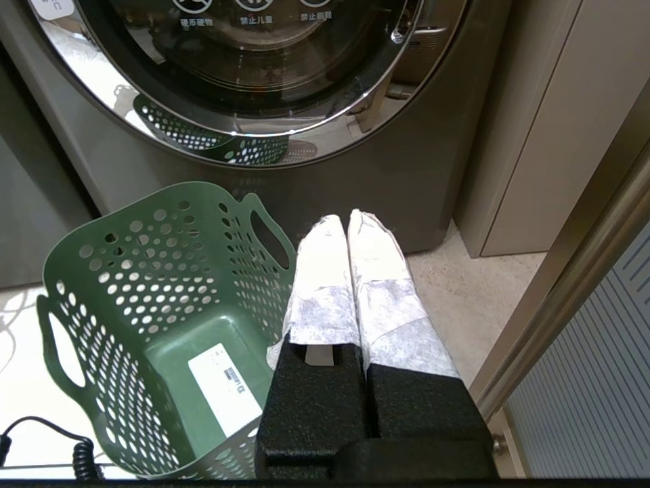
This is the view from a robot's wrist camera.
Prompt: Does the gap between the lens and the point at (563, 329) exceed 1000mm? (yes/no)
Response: No

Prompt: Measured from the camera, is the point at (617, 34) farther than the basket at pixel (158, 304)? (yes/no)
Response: No

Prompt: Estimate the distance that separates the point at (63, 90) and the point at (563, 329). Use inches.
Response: 26.0in

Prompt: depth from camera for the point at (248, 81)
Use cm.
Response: 57.3cm

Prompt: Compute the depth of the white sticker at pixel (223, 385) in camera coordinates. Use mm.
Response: 739mm

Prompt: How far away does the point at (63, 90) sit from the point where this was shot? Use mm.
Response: 564mm

